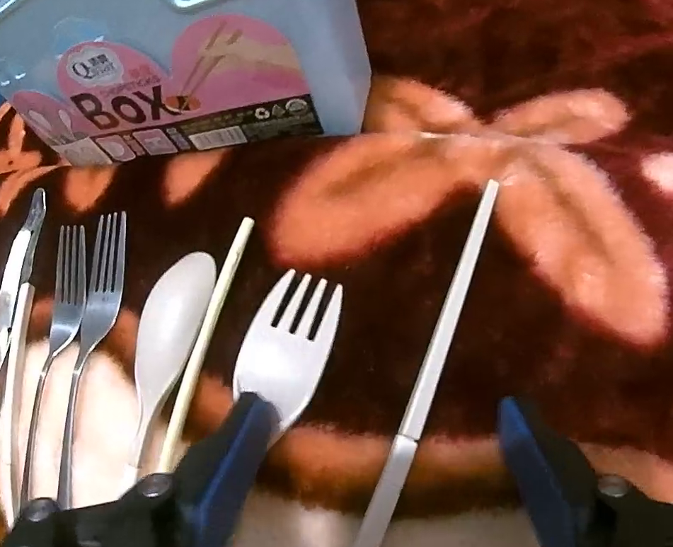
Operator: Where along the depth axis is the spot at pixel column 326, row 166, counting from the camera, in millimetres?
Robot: That's 162mm.
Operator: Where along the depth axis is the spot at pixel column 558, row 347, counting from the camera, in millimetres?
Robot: That's 113mm.
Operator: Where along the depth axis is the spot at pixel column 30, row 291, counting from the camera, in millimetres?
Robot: That's 179mm.
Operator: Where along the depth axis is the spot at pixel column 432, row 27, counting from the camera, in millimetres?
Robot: That's 190mm.
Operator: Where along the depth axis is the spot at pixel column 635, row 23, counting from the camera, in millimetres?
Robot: That's 158mm.
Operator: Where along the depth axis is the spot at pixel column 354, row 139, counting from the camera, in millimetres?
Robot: That's 165mm.
